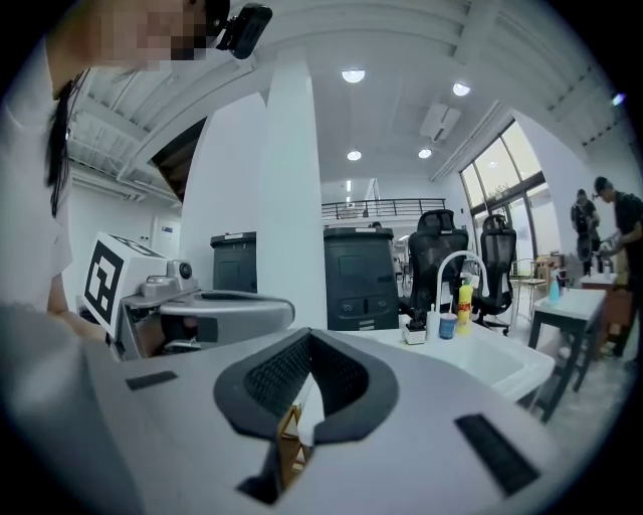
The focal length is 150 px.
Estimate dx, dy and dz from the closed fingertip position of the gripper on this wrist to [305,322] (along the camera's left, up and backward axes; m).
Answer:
(0.027, -0.154, -0.347)

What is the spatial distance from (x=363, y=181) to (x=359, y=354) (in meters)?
6.37

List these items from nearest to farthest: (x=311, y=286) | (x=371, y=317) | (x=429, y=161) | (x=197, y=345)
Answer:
(x=197, y=345)
(x=311, y=286)
(x=371, y=317)
(x=429, y=161)

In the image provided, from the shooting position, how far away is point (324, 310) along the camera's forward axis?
61.1 centimetres

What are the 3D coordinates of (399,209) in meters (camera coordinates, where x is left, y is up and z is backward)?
(-2.986, 1.693, -4.971)

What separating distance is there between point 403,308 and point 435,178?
6.28 metres

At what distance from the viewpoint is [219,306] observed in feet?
0.32

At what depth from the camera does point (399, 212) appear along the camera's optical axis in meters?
4.97

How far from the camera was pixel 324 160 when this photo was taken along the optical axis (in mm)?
4835

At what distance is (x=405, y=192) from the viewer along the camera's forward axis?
495.0 cm

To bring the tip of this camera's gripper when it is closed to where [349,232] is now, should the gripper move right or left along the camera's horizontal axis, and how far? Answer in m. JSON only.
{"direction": "right", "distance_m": 0.189}

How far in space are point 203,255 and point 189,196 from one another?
0.46m

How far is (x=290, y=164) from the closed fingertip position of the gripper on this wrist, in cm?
56.1

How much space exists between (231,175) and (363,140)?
186.74 inches

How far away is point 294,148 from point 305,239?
1.206 feet

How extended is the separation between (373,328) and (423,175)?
6.63m

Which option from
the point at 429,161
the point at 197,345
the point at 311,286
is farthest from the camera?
the point at 429,161

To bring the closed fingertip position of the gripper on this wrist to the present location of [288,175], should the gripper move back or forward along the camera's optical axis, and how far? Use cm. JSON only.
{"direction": "forward", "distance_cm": 39.0}

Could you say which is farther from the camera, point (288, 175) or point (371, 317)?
point (371, 317)

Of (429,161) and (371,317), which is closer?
(371,317)

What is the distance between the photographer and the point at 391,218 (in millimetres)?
5017

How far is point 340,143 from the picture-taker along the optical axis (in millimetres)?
4125

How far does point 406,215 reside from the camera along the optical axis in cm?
489.8

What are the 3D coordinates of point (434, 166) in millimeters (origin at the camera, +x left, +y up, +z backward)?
(-4422, 3383, -4361)

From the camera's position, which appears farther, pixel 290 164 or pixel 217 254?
pixel 217 254

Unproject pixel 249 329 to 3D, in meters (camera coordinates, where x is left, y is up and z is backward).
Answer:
(0.049, -0.054, -0.101)

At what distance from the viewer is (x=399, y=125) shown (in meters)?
3.17
